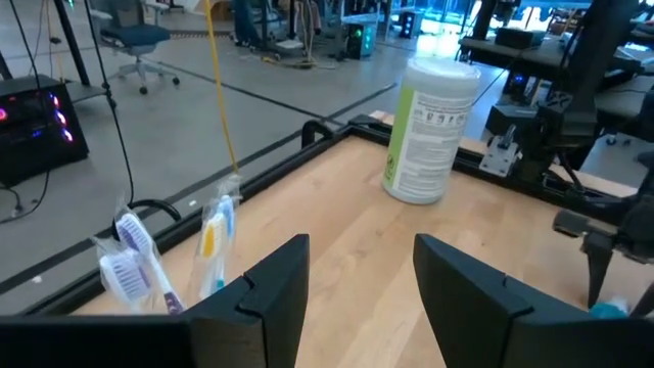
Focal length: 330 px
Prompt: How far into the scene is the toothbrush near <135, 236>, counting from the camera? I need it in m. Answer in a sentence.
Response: The estimated depth of the toothbrush near <135, 236> from the camera is 0.233 m.

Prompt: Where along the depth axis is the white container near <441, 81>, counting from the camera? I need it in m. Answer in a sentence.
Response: The distance from the camera to the white container near <441, 81> is 0.437 m.

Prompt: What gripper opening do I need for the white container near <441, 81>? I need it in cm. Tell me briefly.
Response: The white container near <441, 81> is roughly 9.9 cm across.

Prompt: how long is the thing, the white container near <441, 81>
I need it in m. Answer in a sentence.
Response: At full length, the white container near <441, 81> measures close to 0.221 m.

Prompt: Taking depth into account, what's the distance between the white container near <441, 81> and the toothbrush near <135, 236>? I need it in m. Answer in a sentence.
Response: A string stretched from the white container near <441, 81> to the toothbrush near <135, 236> would measure 0.393 m.

